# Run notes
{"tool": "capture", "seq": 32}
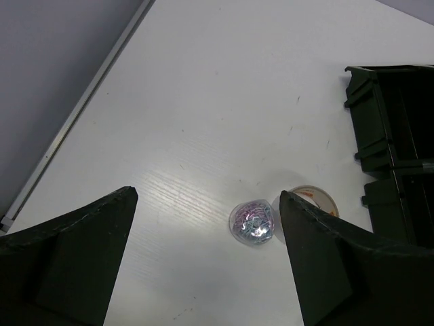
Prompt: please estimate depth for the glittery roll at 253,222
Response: Roughly 35.2cm

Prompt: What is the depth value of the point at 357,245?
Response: Roughly 7.2cm

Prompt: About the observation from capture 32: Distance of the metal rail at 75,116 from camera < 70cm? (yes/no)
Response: Yes

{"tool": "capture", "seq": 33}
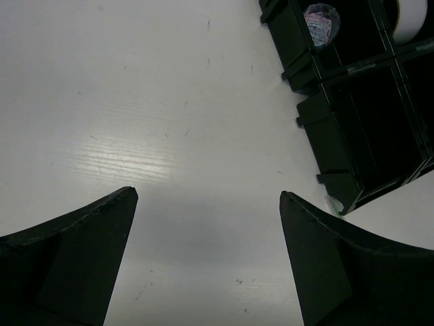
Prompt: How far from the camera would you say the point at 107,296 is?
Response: Roughly 11.6cm

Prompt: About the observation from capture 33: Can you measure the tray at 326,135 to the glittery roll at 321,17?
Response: Roughly 16.2cm

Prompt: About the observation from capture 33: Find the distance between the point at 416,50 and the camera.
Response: Roughly 35.7cm

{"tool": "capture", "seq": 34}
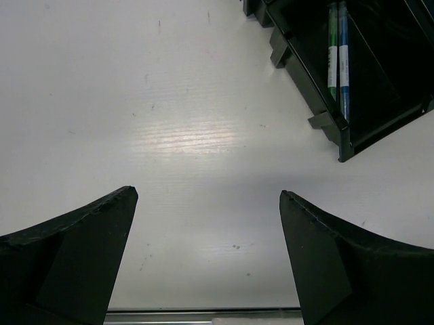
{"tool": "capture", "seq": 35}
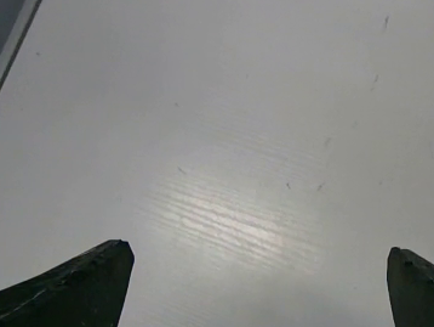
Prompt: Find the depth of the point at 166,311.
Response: Roughly 38.4cm

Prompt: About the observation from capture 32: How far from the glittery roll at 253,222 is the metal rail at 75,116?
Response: Roughly 31.1cm

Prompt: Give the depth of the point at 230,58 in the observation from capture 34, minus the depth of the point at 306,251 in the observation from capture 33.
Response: 23.1cm

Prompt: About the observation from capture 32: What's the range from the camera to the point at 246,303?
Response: Roughly 36.3cm

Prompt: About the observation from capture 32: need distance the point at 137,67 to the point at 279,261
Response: Roughly 37.1cm

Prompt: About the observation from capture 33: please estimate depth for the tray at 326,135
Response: Roughly 34.9cm

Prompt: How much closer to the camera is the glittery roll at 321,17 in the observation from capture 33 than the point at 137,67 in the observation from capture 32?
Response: 7.3cm

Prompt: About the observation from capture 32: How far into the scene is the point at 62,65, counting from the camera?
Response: Roughly 40.7cm

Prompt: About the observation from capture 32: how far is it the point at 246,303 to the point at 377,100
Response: Roughly 33.2cm

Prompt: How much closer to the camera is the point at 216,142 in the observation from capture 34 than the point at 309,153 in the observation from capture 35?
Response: 5.6cm

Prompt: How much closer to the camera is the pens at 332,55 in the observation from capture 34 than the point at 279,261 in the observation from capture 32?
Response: 6.3cm

